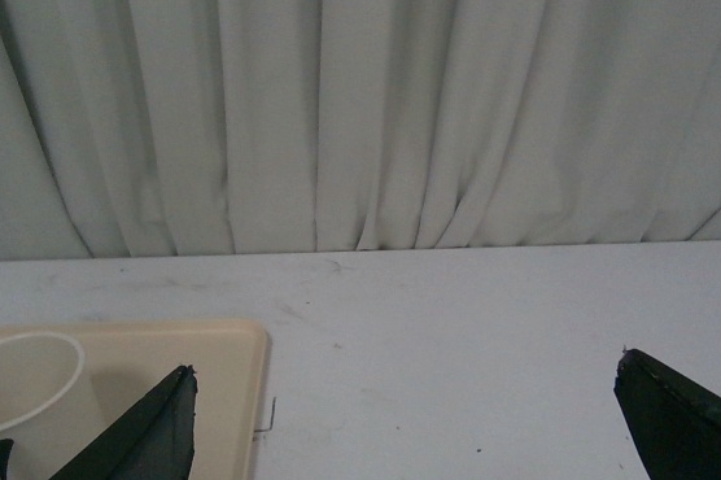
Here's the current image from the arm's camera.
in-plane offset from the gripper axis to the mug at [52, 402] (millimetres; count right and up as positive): [-189, -170]
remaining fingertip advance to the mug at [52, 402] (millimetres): 152
